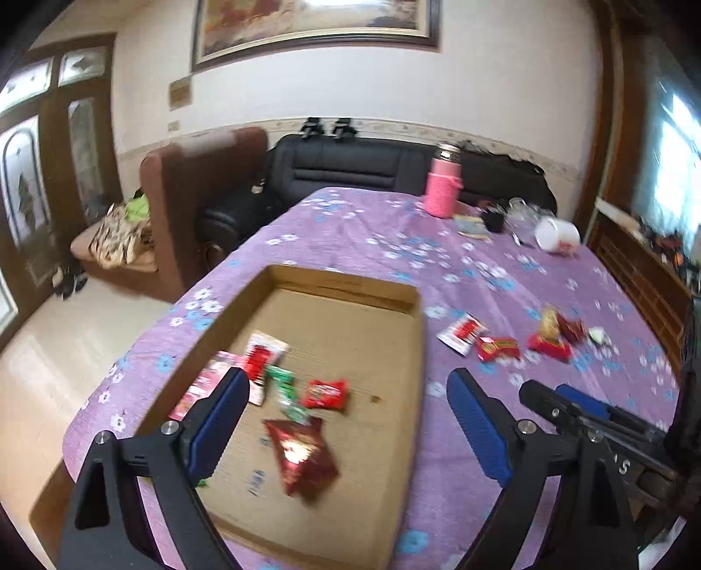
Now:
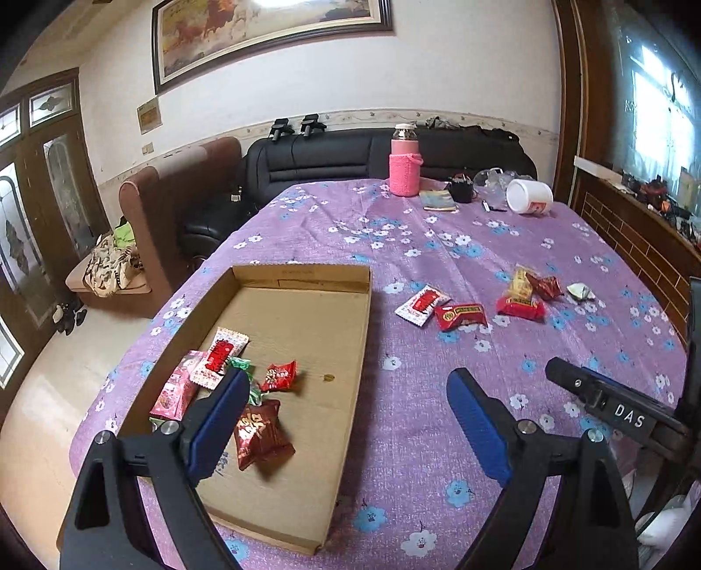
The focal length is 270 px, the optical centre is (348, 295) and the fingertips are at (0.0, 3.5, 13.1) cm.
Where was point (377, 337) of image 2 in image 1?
[422, 361]
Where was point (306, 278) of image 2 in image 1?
[348, 289]
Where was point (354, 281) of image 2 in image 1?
[398, 299]
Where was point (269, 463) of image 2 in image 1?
[315, 487]
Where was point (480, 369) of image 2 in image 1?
[514, 402]
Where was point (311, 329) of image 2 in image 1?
[355, 345]
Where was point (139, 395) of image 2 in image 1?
[161, 396]
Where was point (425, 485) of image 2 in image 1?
[466, 510]
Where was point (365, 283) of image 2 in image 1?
[410, 303]
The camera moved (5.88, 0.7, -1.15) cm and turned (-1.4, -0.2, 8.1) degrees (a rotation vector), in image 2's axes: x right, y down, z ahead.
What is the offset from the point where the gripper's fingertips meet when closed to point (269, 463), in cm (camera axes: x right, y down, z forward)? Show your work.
Same point in image 1: (315, 487)
Lens distortion: too large to triangulate
Depth by eye ≈ 18.5 cm
Right of the camera ≈ -6.6 cm
Down from the camera ≈ 13.9 cm
Offset = (right, down, depth) - fingertips = (-6.6, 13.9, 18.5) - (0.0, 3.5, 13.1) = (-6.6, 10.4, 5.4) cm
Between the fingers? no
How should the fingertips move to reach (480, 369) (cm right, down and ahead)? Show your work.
Same point in image 1: (514, 402)
Lens distortion: too large to triangulate
Depth by eye ≈ 24.8 cm
Right of the camera ≈ 13.6 cm
Down from the camera ≈ 7.7 cm
Offset = (right, down, depth) - fingertips = (13.6, 7.7, 24.8) - (0.0, 3.5, 13.1) = (13.6, 4.2, 11.7) cm
Between the fingers? no
